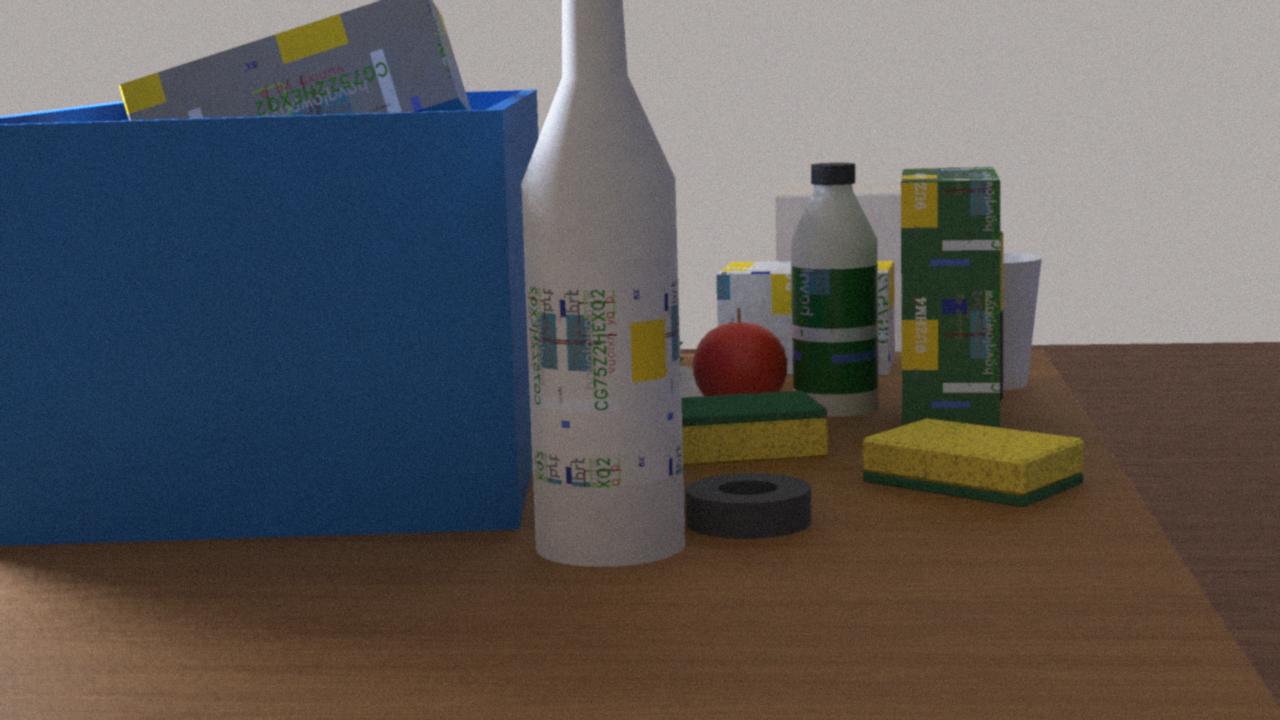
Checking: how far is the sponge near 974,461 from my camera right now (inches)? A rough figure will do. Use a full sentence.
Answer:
From where the picture was taken, the sponge near 974,461 is about 40 in away.
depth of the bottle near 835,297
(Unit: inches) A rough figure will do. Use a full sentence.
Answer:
The camera sees the bottle near 835,297 at a depth of 49 in.
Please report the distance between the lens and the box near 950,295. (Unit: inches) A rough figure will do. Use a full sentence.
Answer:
The z-distance from the camera to the box near 950,295 is 45 in.
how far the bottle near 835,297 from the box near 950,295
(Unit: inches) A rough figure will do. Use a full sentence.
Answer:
A straight line from the bottle near 835,297 to the box near 950,295 would be 5 in long.
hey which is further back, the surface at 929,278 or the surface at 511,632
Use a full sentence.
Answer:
In this photo, of the surface at 929,278 and the surface at 511,632, the more distant one is the surface at 929,278.
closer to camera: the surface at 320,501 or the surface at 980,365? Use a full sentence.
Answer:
When the surface at 320,501 and the surface at 980,365 are compared by distance to the camera, the closer is the surface at 320,501.
